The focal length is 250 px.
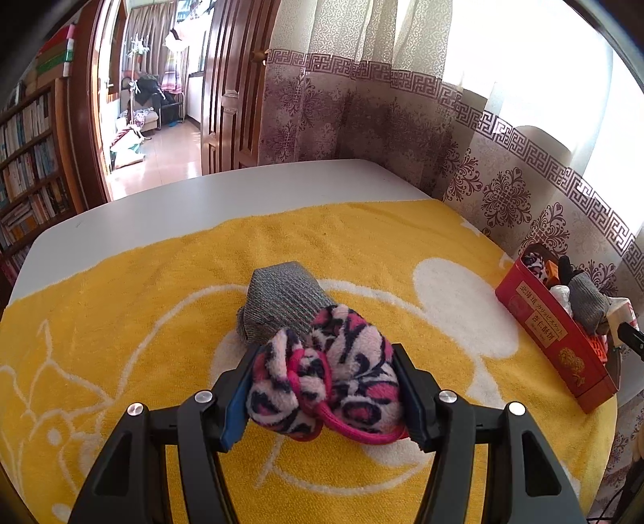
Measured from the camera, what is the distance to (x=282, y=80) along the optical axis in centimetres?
50.6

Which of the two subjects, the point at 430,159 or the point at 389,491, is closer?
the point at 389,491

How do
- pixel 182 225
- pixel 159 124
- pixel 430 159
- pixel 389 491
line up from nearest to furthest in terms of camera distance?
pixel 389 491 → pixel 182 225 → pixel 430 159 → pixel 159 124

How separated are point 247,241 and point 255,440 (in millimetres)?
199

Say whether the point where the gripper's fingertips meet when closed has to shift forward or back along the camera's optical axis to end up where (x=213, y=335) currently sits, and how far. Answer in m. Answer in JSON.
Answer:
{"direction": "forward", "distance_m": 0.045}

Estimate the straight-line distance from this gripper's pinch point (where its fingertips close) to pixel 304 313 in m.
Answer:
0.028

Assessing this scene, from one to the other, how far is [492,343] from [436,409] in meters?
0.199

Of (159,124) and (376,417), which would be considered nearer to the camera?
(376,417)

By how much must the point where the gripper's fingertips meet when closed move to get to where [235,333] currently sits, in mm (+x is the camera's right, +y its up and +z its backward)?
(-70, -3, -51)

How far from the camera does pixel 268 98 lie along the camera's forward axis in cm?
55.0

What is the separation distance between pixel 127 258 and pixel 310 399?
10.26 inches

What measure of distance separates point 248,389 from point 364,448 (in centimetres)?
9.8

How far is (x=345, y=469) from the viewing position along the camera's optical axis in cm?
12.4

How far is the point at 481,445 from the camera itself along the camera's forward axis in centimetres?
13.7

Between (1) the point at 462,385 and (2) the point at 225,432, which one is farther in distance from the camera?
(1) the point at 462,385

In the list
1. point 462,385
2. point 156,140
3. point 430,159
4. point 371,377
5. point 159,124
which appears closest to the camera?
point 371,377

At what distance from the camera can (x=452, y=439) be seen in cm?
5.4

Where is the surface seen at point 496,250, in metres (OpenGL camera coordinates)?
(0.301, 0.060, -0.359)

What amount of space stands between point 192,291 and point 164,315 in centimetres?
3.5

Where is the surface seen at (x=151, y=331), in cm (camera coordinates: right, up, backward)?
(-14.2, -3.8, -16.2)

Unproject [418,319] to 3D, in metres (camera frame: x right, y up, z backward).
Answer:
(0.088, -0.033, -0.223)

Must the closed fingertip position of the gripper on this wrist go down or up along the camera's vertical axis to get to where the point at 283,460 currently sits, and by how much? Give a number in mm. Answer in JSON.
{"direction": "down", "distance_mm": 74}

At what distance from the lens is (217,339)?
17.5cm

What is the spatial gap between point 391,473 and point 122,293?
0.883ft

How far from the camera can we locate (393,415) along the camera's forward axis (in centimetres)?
7.8

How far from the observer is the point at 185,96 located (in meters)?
2.711

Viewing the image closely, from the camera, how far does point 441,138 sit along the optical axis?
0.422 meters
